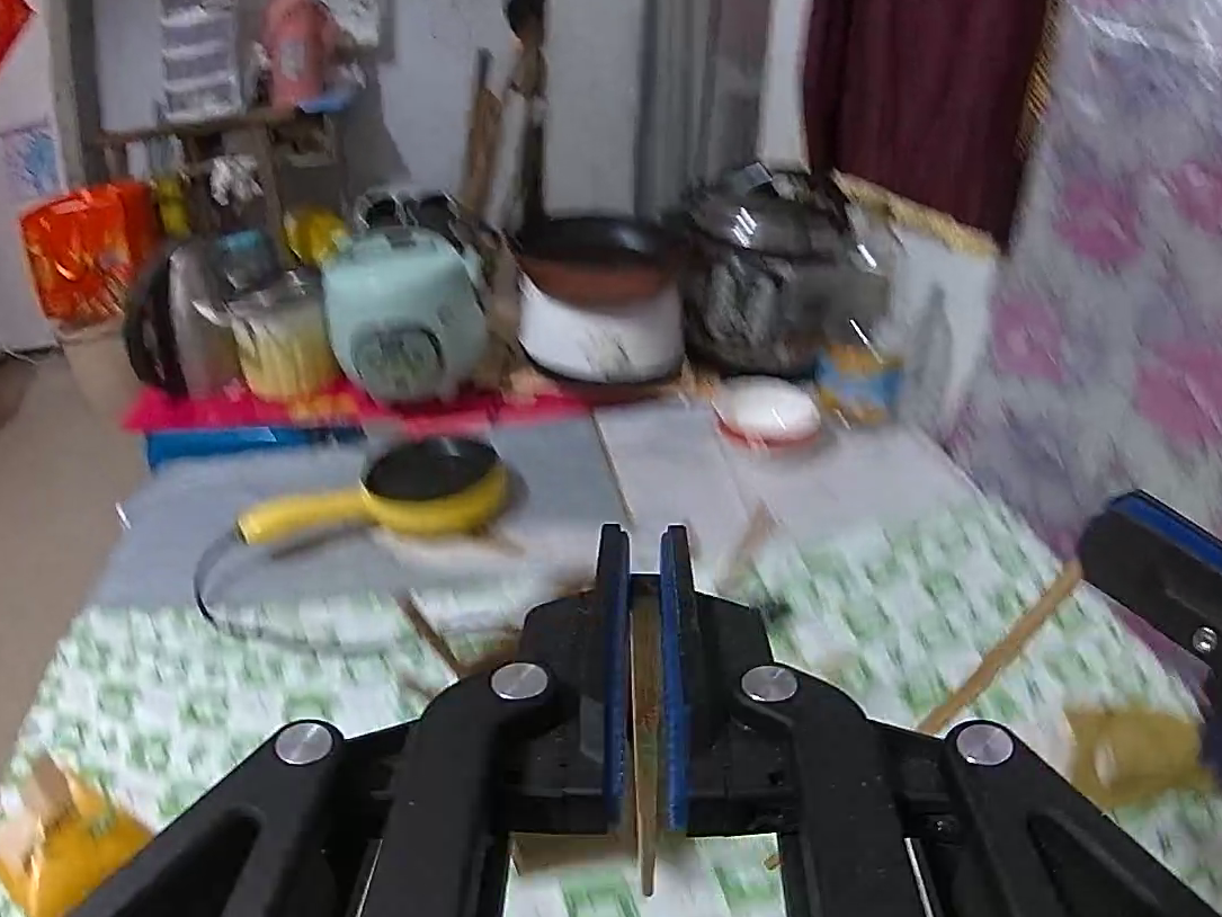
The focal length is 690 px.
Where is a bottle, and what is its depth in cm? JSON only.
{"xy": [863, 355], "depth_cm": 81.4}
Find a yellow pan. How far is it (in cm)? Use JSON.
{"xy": [444, 482], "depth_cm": 67.9}
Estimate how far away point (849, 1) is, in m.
0.936
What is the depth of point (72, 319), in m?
1.439
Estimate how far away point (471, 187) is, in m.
2.277
